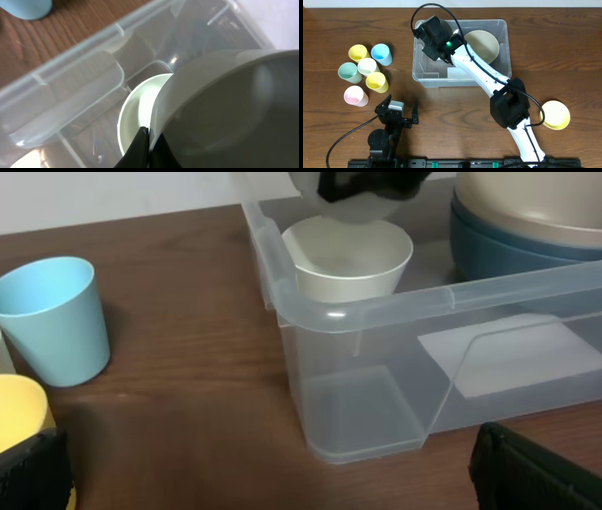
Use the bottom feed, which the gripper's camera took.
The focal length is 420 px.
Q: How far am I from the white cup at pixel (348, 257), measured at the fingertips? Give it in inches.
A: I'd put it at 14.0 inches.
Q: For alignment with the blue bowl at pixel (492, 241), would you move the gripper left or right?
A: Right, judging by the image.
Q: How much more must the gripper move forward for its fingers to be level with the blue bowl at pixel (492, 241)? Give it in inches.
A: Roughly 9.8 inches ahead of the tips.
